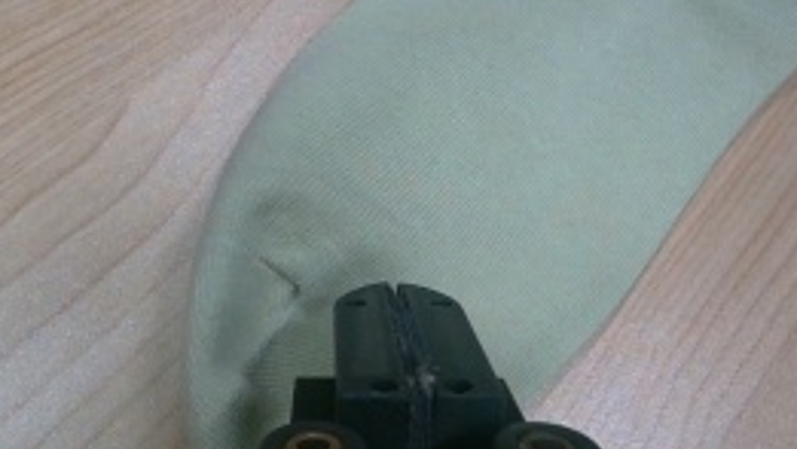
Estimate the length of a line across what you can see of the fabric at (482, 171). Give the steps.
True size ≈ 7.7 cm
Edge pixels: (324, 33), (620, 292)
Apparent size = √((620 − 324)² + (292 − 33)²) = 393 px
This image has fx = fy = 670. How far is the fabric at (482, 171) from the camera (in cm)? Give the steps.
Distance = focal length × true size / apparent size = 670 × 7.7 / 393 = 13.1 cm
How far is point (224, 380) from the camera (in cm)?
10.8
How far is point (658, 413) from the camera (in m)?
0.117
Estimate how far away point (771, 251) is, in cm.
13.1
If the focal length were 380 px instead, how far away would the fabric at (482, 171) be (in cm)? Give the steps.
Distance = focal length × true size / apparent size = 380 × 7.7 / 393 = 7.4 cm
